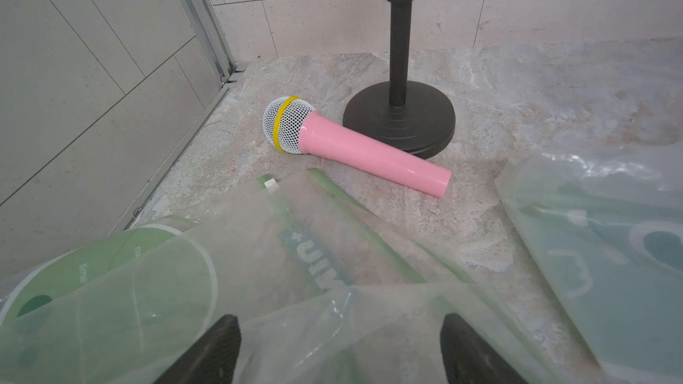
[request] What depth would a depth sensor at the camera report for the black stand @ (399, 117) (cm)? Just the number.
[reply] 25.1
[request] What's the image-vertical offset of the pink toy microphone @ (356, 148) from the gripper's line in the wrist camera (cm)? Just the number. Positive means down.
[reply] -0.6
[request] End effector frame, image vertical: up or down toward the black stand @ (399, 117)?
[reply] up
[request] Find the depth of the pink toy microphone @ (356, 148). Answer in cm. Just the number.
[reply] 21.9
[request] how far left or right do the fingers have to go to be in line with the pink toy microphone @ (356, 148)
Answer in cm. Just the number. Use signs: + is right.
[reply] +1.1
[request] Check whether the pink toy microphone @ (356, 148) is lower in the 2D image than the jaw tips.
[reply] no
